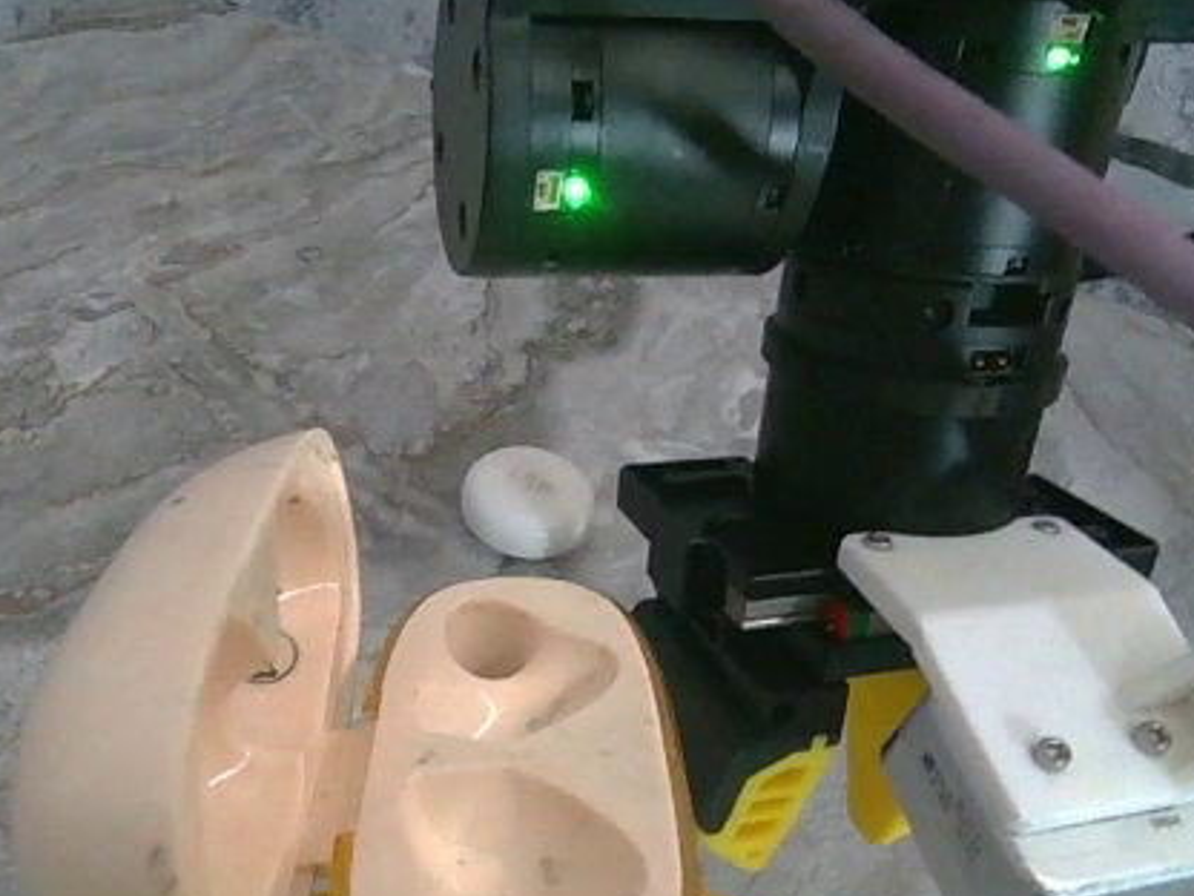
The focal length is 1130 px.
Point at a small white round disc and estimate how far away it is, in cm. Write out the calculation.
Position in the image: (526, 501)
Opposite edges: (463, 502), (592, 502)
Size in pixels = 592 - 463 = 129 px
Actual size ≈ 4.7 cm
Depth = focal length × actual size / size in pixels = 1130 × 4.7 / 129 = 41.2 cm
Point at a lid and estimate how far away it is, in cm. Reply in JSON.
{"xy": [176, 776], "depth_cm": 5.5}
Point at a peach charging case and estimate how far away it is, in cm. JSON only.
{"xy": [495, 825], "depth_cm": 7.5}
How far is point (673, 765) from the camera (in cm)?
7.9
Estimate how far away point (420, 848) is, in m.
0.072
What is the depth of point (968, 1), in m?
0.182
